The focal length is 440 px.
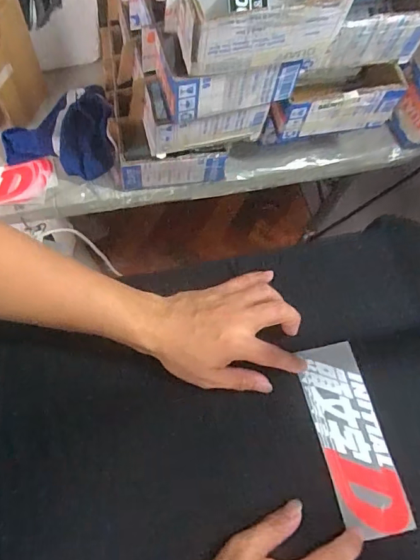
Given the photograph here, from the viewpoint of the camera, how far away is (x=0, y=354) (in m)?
0.436

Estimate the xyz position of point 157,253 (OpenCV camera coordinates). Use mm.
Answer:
(-188, -98, 1465)

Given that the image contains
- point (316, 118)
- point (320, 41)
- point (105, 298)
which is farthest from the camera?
point (316, 118)

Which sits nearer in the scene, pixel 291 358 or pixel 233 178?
pixel 291 358

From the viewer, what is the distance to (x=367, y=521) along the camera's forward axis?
0.440 m

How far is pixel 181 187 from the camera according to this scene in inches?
26.94

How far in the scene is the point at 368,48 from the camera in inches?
21.53

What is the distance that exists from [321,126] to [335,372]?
338 mm

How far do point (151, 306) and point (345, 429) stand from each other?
0.221 metres

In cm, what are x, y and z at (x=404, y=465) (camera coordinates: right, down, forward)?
(18.4, 17.8, 48.9)

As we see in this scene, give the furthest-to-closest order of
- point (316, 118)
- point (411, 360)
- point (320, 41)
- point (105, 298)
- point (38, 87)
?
point (38, 87)
point (316, 118)
point (411, 360)
point (320, 41)
point (105, 298)

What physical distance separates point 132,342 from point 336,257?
0.264m

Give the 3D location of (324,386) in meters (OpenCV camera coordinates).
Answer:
(0.108, 0.103, 0.475)

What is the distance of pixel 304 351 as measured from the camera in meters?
0.485

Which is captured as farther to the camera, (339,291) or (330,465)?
(339,291)

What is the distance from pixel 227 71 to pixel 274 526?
1.425 feet

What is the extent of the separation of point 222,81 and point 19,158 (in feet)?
1.215

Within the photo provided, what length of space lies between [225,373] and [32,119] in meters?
0.577

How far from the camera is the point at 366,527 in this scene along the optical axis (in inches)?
17.24

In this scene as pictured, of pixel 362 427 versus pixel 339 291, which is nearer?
pixel 362 427

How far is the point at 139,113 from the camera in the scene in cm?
60.5

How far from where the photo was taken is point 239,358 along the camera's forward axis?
1.420 feet

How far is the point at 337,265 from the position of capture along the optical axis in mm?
534
